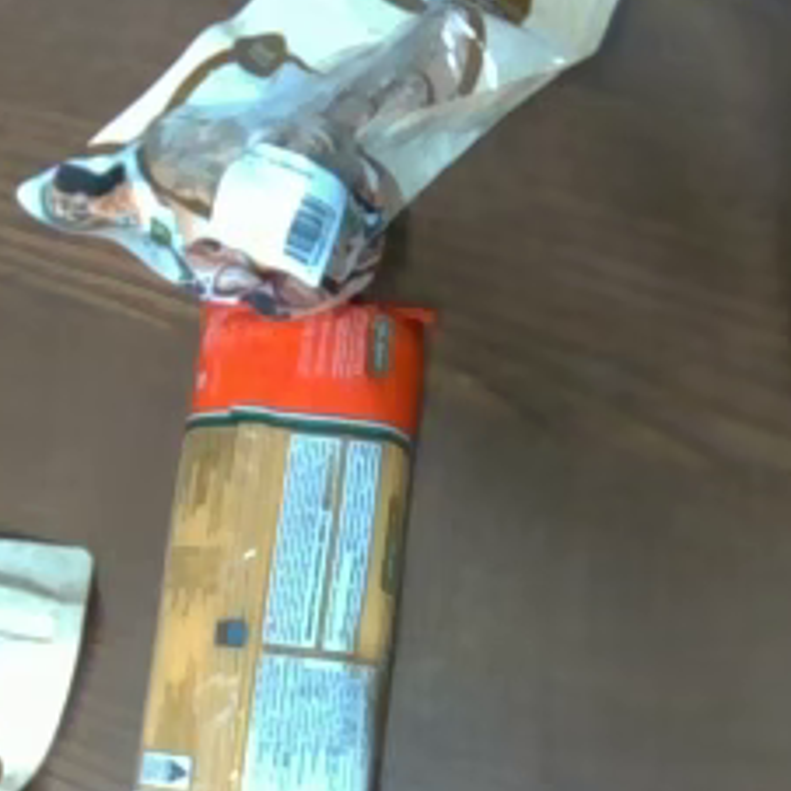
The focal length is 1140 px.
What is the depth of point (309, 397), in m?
0.402
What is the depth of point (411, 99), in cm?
43.2
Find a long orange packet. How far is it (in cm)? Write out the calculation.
Location: (281, 582)
Endpoints: (147, 700), (376, 729)
Span in the image = √((376 - 147)² + (729 - 700)²) = 231 px
Actual span ≈ 8.0 cm
Depth = focal length · actual span / span in the image = 1140 · 8.0 / 231 = 39.5 cm
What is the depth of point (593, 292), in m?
0.444
